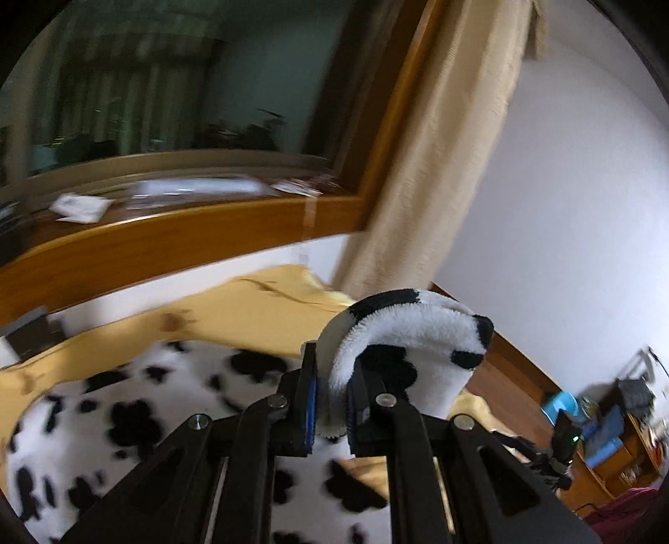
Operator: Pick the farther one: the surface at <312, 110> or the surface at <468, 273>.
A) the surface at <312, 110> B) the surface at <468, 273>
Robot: B
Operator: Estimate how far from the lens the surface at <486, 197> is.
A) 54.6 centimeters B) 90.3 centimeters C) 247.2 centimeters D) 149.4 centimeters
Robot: D
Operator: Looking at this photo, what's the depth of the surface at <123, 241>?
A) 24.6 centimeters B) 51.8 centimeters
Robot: A
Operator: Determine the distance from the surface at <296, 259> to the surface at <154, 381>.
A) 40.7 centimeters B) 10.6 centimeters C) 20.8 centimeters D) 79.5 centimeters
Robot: A
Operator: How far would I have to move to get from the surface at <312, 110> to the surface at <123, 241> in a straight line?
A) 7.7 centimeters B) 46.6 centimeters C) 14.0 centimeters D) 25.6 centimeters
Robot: B
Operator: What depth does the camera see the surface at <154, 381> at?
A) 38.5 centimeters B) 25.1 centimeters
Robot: B
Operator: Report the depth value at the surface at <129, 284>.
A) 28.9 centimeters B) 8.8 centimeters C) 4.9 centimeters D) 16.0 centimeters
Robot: A
